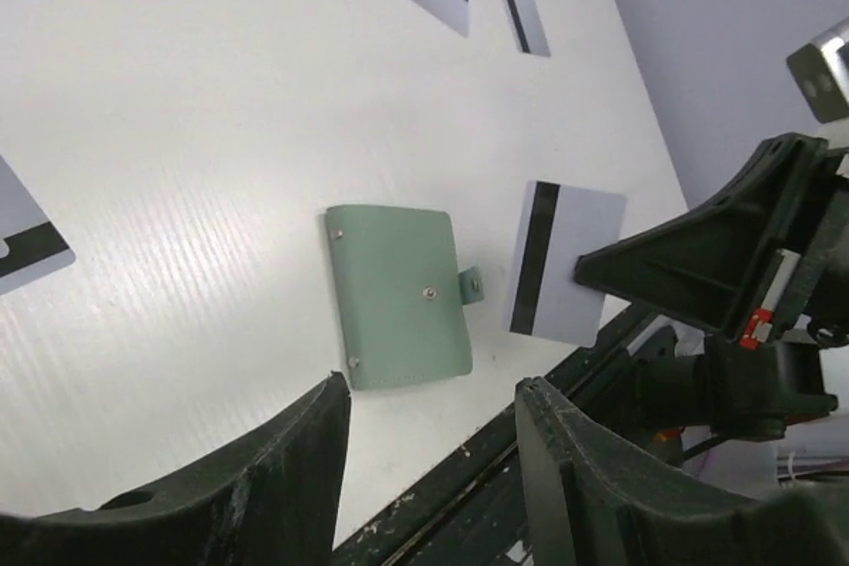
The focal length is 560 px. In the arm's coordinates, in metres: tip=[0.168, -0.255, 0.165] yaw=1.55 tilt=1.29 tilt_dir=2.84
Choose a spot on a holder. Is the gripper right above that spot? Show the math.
Holder: at (398, 295)
Spot straight below the gripper: (219, 430)
Offset right in the picture ≈ 0.085 m
Offset up in the picture ≈ 0.081 m
Picture right, in the arm's axes = (cos(yaw), sin(yaw)) = (cos(1.55), sin(1.55)) = (0.021, 1.000)
Picture up, in the arm's axes = (-sin(yaw), cos(yaw)) = (-1.000, 0.021)
Move = offset right × picture right + offset up × picture up = 0.085 × (0.021, 1.000) + 0.081 × (-1.000, 0.021) = (-0.079, 0.087) m
Goal = tip + move = (0.168, -0.255) + (-0.079, 0.087) = (0.089, -0.168) m
Distance to move = √((-0.079)² + 0.087²) = 0.118 m
Lined up (within 0.02 m)? 0.118 ≥ 0.02, so no
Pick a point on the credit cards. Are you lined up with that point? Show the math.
Credit cards: at (562, 260)
Spot straight below the gripper: (219, 430)
Offset right in the picture ≈ 0.136 m
Offset up in the picture ≈ 0.093 m
Picture right, in the arm's axes = (cos(yaw), sin(yaw)) = (cos(1.55), sin(1.55)) = (0.021, 1.000)
Picture up, in the arm's axes = (-sin(yaw), cos(yaw)) = (-1.000, 0.021)
Move = offset right × picture right + offset up × picture up = 0.136 × (0.021, 1.000) + 0.093 × (-1.000, 0.021) = (-0.090, 0.138) m
Goal = tip + move = (0.168, -0.255) + (-0.090, 0.138) = (0.078, -0.117) m
Distance to move = √((-0.090)² + 0.138²) = 0.165 m
Lined up (within 0.02 m)? 0.165 ≥ 0.02, so no
